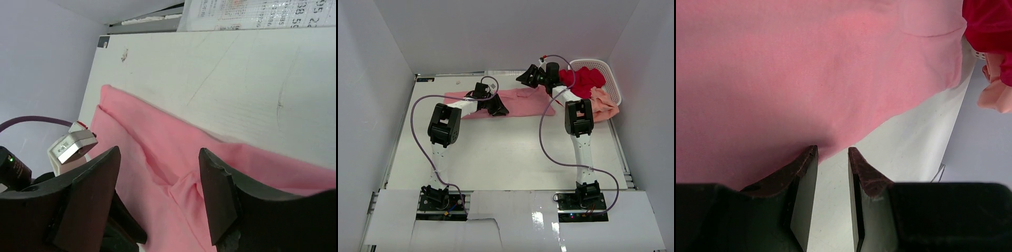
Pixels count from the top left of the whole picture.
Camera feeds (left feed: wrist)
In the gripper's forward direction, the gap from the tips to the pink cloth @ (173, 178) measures 1.4 inches.
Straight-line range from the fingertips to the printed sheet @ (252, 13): 7.4 inches.
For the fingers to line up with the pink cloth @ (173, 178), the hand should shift 0.5 inches right.
